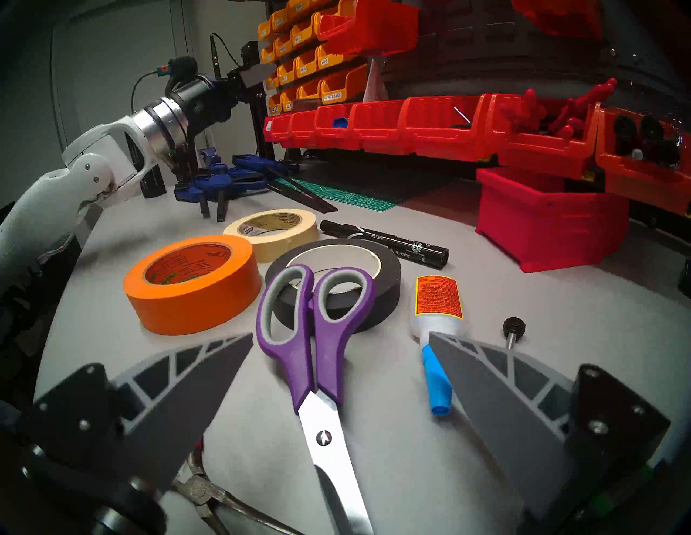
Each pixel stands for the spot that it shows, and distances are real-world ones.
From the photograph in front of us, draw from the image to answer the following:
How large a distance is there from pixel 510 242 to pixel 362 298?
18.1cm

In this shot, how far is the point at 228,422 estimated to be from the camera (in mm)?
132

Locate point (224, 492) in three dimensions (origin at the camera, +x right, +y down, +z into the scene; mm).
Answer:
(-51, 99, 96)

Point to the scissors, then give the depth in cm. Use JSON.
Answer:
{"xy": [318, 358], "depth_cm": 13.3}

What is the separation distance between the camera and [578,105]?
188mm

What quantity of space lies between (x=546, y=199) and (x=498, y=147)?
0.087 metres

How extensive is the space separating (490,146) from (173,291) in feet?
1.082

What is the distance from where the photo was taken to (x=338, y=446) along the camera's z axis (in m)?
0.103

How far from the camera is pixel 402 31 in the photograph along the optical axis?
386 mm

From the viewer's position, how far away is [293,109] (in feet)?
1.844

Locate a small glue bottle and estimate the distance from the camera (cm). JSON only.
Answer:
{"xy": [437, 310], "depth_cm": 16.4}

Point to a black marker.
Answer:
(385, 243)

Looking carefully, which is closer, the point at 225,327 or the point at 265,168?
the point at 225,327

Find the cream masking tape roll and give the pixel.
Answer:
(276, 231)

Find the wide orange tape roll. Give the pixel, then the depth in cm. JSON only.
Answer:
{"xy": [187, 294], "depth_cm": 18.1}

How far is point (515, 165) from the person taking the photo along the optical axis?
0.804 ft

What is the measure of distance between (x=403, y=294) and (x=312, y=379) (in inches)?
4.54

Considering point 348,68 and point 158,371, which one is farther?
point 348,68

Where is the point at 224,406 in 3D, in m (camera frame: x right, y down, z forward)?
(-0.067, 0.081, 0.141)

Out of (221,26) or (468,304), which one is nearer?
(468,304)

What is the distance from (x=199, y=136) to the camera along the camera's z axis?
2.029m

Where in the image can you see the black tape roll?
(377, 287)

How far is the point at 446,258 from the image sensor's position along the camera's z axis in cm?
24.9
